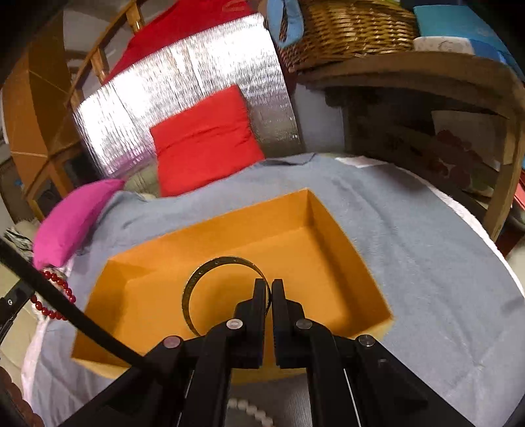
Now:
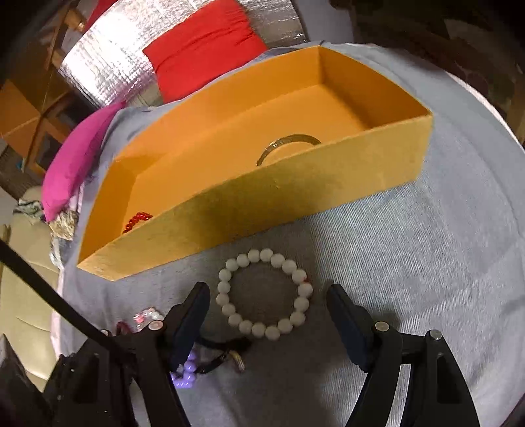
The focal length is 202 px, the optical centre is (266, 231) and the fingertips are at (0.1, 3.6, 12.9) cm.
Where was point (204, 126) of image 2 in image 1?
[195, 255]
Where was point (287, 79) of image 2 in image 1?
[276, 222]
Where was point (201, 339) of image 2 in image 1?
out of view
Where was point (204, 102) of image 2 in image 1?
[198, 236]
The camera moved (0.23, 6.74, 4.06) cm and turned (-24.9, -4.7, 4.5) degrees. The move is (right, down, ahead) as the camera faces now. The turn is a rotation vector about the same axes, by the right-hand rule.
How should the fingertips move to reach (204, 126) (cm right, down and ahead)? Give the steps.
In image 1: (195, 255)
Lens distortion: too large to triangulate
Depth by eye ≈ 25.6 cm
Right of the camera ≈ -8.9 cm
Down from the camera ≈ -15.2 cm
From the fingertips = (right, down, depth) − fingertips = (-8.9, -15.2, 25.6) − (0.1, 3.6, 12.9) = (-9.0, -18.8, 12.7) cm
Between the fingers? no
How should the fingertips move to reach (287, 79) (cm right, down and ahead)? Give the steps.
In image 1: (276, 222)
Lens distortion: too large to triangulate
Depth by eye ≈ 20.9 cm
Right of the camera ≈ 2.8 cm
Down from the camera ≈ -20.0 cm
From the fingertips = (right, down, depth) − fingertips = (2.8, -20.0, 20.9) − (0.1, 3.6, 12.9) = (2.7, -23.6, 8.0) cm
Between the fingers? no
